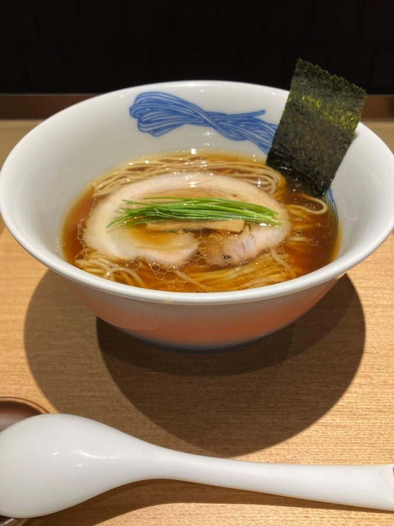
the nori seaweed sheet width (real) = 1.5 inches
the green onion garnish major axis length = 3.2 inches
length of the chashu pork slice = 4.1 inches
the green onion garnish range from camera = 13.9 inches
